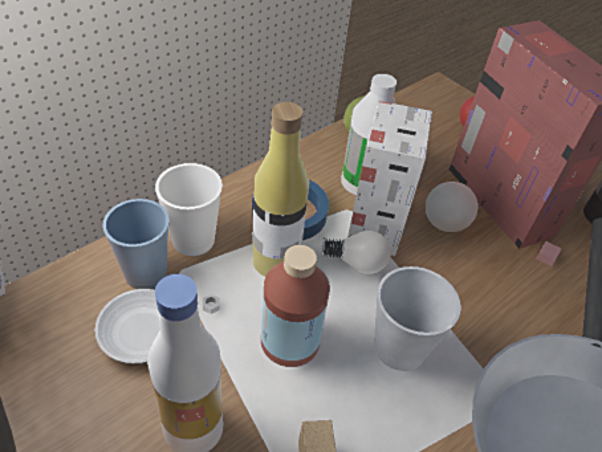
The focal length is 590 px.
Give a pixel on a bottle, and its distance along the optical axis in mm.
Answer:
(280, 191), 618 mm

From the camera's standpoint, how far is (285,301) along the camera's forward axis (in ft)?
1.859

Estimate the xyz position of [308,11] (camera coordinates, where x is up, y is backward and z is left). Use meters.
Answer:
(0.403, -1.103, -0.013)

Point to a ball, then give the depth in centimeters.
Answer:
(451, 207), 75.5 centimeters

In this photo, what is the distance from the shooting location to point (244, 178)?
842 mm

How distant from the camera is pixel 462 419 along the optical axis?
24.44 inches

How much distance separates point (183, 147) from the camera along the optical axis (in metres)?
1.100

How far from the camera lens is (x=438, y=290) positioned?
63.4 centimetres

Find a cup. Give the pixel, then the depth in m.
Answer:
(190, 192), 0.735 m

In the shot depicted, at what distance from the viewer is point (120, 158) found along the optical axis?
1.010 metres

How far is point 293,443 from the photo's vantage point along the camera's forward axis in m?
0.588

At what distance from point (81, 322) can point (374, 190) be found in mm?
369

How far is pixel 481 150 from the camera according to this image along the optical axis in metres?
0.807

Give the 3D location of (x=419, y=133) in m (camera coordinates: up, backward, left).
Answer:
(0.105, -0.671, -0.134)

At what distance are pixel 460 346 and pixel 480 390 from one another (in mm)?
85

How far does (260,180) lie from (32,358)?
0.312 metres
